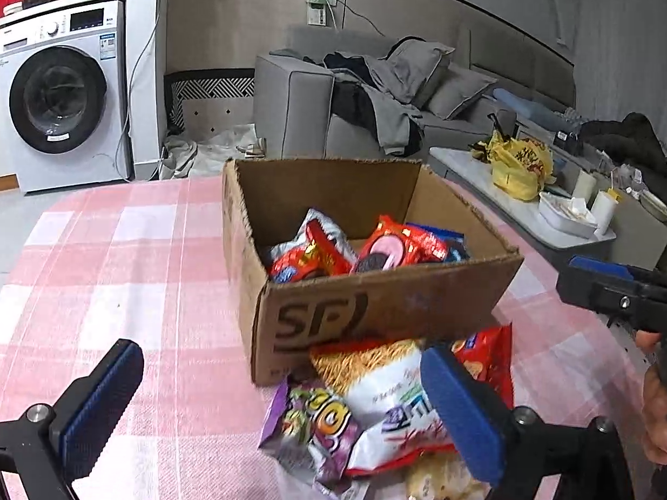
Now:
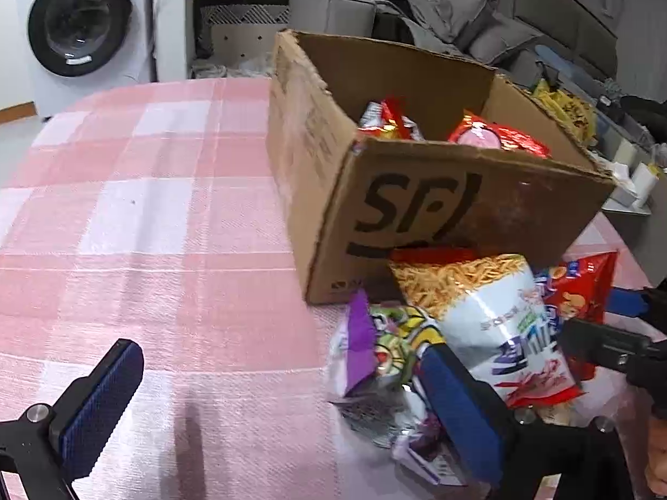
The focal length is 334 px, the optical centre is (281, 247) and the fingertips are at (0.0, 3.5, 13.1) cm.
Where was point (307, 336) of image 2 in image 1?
[255, 408]
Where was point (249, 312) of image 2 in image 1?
[212, 393]
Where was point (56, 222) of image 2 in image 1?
[57, 320]
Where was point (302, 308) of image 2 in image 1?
[251, 388]
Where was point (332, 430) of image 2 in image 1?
[275, 476]
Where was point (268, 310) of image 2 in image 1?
[226, 391]
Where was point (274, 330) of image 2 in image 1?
[231, 405]
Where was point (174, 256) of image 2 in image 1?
[153, 351]
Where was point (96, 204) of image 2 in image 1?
[89, 307]
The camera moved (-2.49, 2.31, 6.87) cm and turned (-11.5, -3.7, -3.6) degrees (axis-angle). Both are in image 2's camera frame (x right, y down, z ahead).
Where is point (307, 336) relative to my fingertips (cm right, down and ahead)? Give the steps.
Same point in image 1: (255, 408)
Lens distortion: too large to triangulate
Depth ~ 19.0 cm
Right of the camera = (x - centre x) * depth / focal length = (307 - 281) * 19.0 / 334 = 1.5 cm
Down from the camera = (y - centre y) * depth / focal length = (336 - 247) * 19.0 / 334 = 5.1 cm
Offset = (right, down, depth) - fingertips = (1.5, 5.1, 19.0) - (0.0, 3.5, 13.1) = (1.5, 1.6, 5.9) cm
Is that point where the fingertips would close? no
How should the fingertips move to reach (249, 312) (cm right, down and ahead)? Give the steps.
Same point in image 1: (212, 393)
Lens distortion: too large to triangulate
Depth ~ 19.5 cm
Right of the camera = (x - centre x) * depth / focal length = (249 - 281) * 19.5 / 334 = -1.9 cm
Down from the camera = (y - centre y) * depth / focal length = (312 - 247) * 19.5 / 334 = 3.8 cm
Offset = (right, down, depth) - fingertips = (-1.9, 3.8, 19.5) - (0.0, 3.5, 13.1) = (-1.9, 0.3, 6.4) cm
Is that point where the fingertips would close? no
